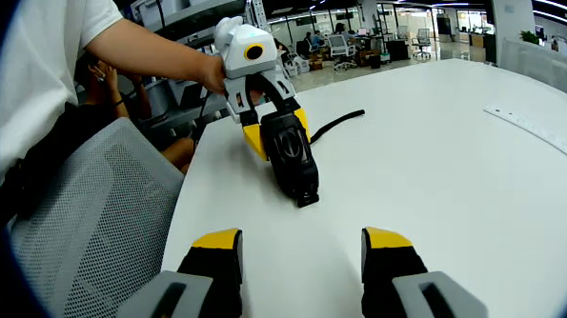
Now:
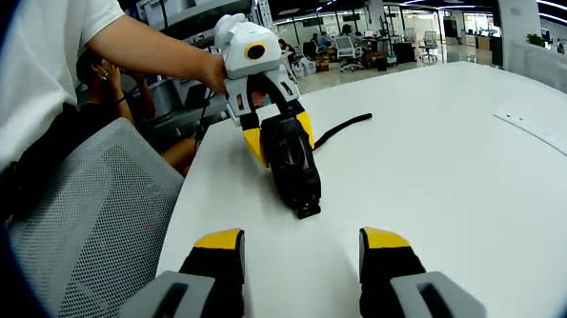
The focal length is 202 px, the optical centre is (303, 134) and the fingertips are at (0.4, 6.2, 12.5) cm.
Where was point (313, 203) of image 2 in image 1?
[312, 193]
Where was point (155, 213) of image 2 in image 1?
[157, 210]
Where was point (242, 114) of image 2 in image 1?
[242, 111]
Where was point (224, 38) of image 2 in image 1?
[224, 40]
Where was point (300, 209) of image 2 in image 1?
[300, 198]
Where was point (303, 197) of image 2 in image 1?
[302, 188]
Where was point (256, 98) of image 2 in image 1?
[254, 96]
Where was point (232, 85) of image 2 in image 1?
[232, 84]
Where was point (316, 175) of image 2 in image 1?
[314, 166]
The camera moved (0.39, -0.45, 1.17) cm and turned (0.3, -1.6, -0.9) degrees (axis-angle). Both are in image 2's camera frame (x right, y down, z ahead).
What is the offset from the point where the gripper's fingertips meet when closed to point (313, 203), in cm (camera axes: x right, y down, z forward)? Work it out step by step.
In image 1: (312, 193)
Lens distortion: small
With the camera's turn undone = (312, 193) rotated by (-0.3, 1.6, 0.9) degrees = (317, 194)
Parallax in y = 194 - 203 = -9 px, too small to triangulate
Estimated depth: about 18.9 cm
Right of the camera: about 1.0 cm
Down from the camera: about 6.8 cm
Offset = (right, down, depth) - fingertips = (1.0, 6.8, 18.9) - (0.4, 6.2, 12.5) = (0.6, 0.6, 6.4) cm
Between the fingers? no
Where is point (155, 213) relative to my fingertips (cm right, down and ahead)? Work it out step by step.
In image 1: (157, 210)
Lens distortion: too large to triangulate
Estimated depth: about 21.8 cm
Right of the camera: about -21.5 cm
Down from the camera: about 11.5 cm
Offset = (right, down, depth) - fingertips = (-21.5, 11.5, 21.8) - (0.4, 6.2, 12.5) = (-21.9, 5.3, 9.3) cm
Between the fingers? no
